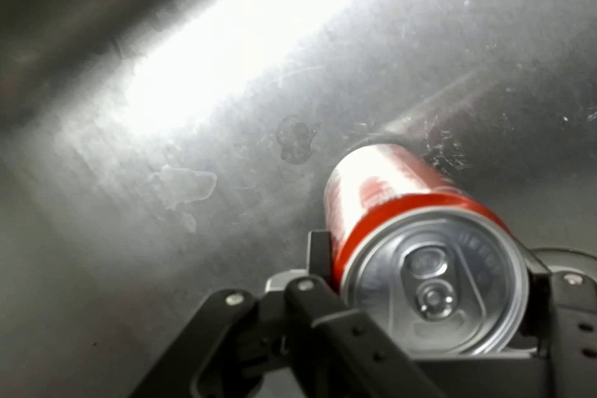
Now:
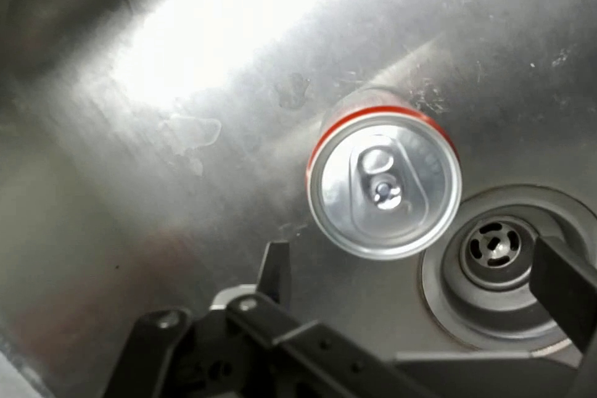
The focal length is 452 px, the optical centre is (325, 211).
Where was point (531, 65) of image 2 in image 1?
[565, 118]
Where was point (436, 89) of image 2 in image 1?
[457, 143]
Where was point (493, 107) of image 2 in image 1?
[520, 163]
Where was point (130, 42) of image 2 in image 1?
[118, 88]
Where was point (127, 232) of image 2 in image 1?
[109, 296]
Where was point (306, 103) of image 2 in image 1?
[312, 157]
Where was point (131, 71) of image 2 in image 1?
[119, 119]
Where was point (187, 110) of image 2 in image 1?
[179, 161]
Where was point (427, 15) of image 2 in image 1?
[447, 63]
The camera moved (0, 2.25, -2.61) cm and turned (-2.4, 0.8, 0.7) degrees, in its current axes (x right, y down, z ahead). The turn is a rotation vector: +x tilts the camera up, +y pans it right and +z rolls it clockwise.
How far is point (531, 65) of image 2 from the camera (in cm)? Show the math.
Match in image 1: (565, 118)
Lens distortion: small
Corrected for the turn = (565, 118) rotated by (2.4, -0.8, -0.7) degrees = (558, 96)
Parallax in y = 96 - 65 = 31 px
Pixels from centre = 96 - 211 = -115 px
Depth = (focal length · move down - pixels from centre · move ahead) / parallax = (452 · 2.25 - (-115) · (-2.61)) / 31 = (1017 - 300.15) / 31 = 716.85 / 31 = 23.1 cm
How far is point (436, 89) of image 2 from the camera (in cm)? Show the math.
Match in image 1: (457, 143)
Lens distortion: small
Corrected for the turn = (457, 143) rotated by (2.4, -0.8, -0.7) degrees = (450, 122)
Parallax in y = 122 - 89 = 33 px
Pixels from centre = 122 - 211 = -89 px
Depth = (focal length · move down - pixels from centre · move ahead) / parallax = (452 · 2.25 - (-89) · (-2.61)) / 33 = (1017 - 232.29) / 33 = 784.71 / 33 = 23.8 cm
